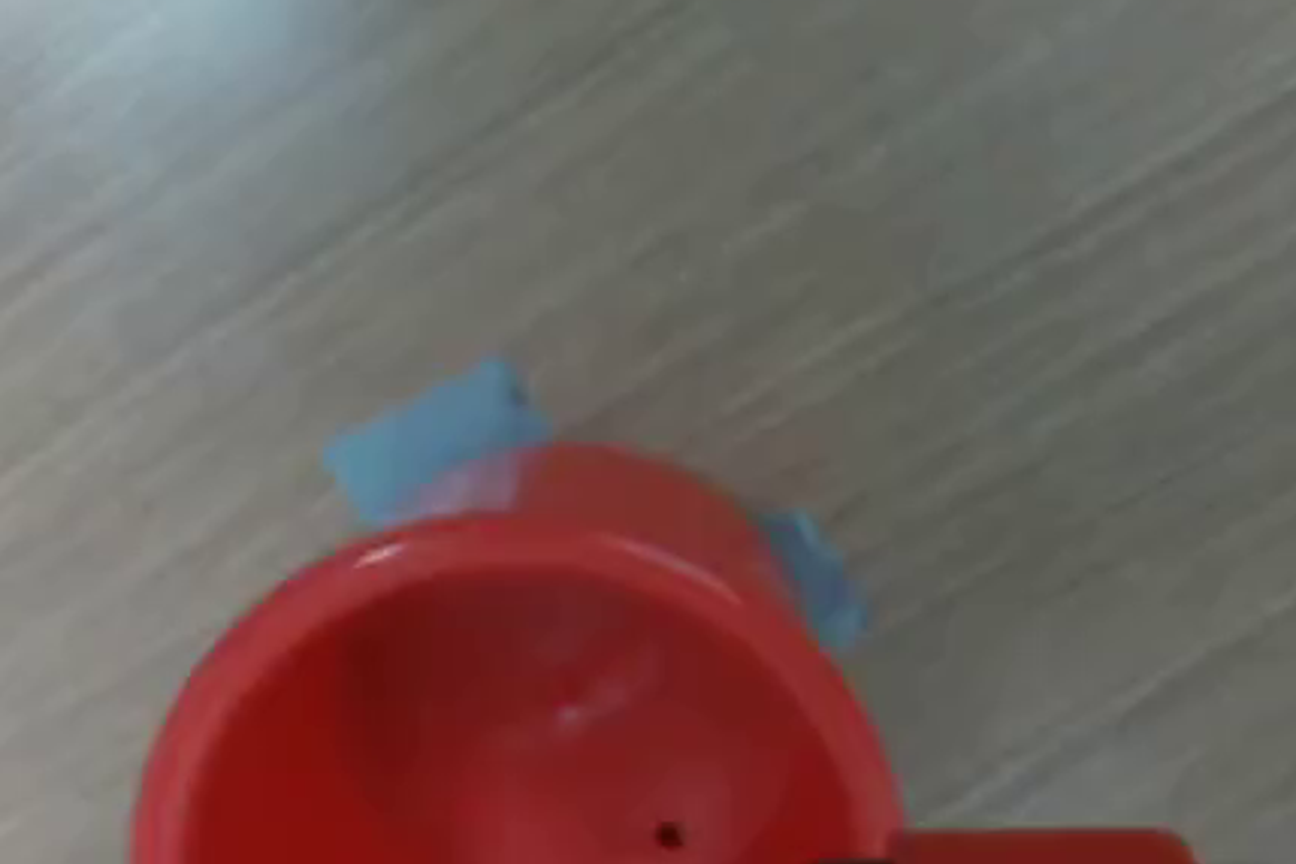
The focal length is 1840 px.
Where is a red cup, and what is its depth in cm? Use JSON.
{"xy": [496, 793], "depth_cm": 29.6}
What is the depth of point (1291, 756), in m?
0.300
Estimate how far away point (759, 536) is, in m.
0.287
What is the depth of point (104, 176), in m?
0.286
